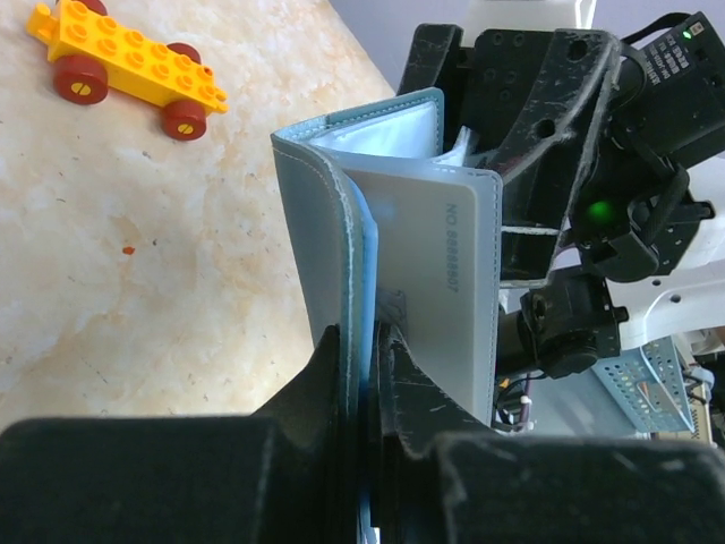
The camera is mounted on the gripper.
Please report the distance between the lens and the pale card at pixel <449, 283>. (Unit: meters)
0.131
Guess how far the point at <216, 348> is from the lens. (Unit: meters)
0.294
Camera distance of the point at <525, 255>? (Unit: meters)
0.208
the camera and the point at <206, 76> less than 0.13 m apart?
no
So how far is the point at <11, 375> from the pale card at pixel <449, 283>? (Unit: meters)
0.199
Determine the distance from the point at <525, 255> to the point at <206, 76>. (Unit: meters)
0.242
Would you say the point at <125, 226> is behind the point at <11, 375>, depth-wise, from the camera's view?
yes
